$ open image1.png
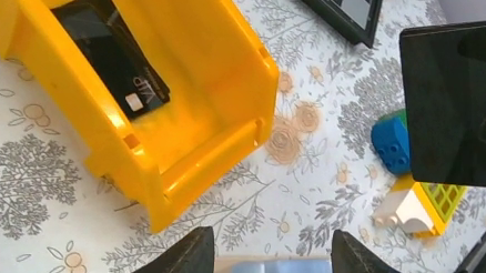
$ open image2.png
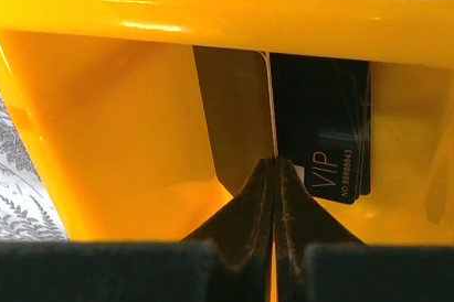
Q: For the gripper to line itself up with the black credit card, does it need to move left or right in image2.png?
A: right
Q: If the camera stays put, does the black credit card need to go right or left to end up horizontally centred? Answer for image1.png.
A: right
